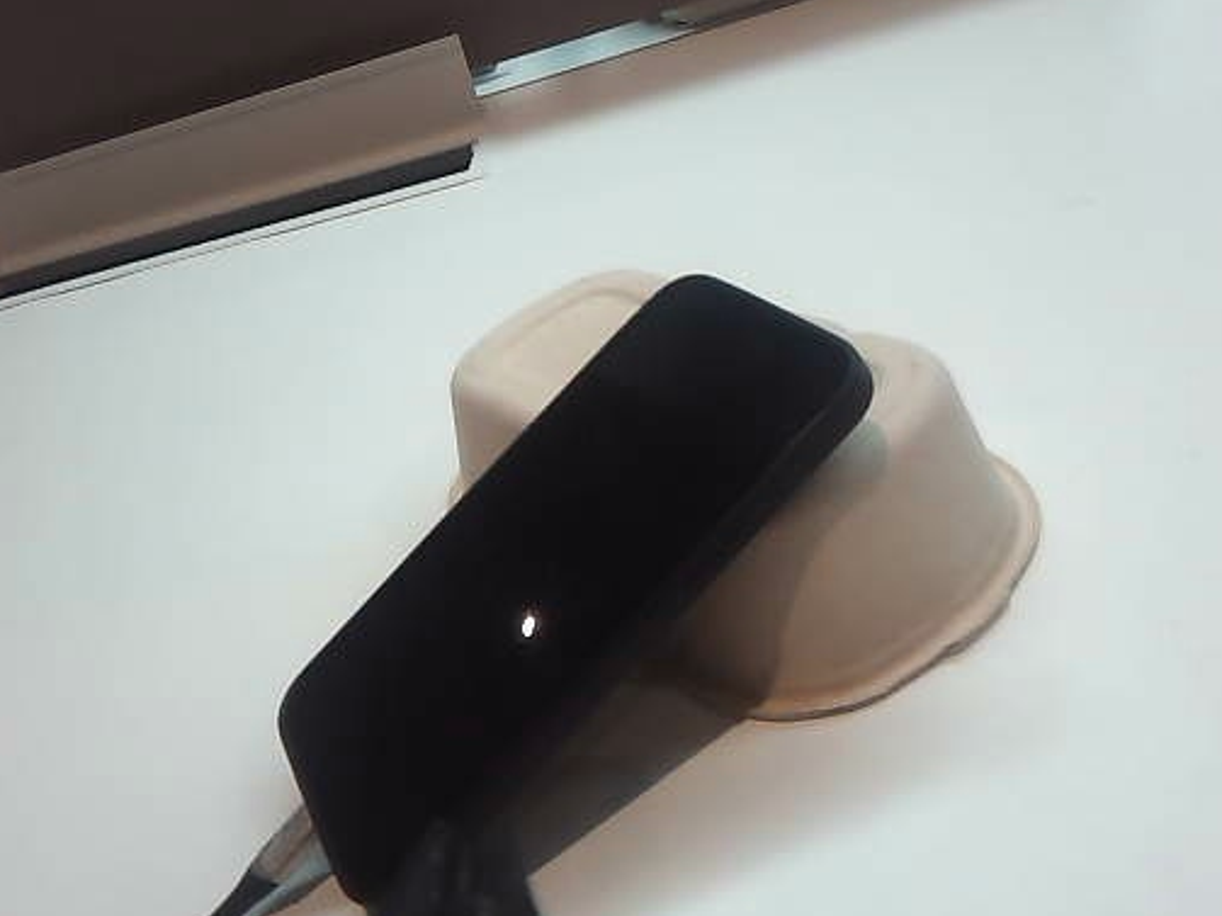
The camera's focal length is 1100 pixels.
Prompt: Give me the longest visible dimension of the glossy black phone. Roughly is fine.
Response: about 16 cm

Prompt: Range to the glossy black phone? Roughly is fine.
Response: about 25 cm

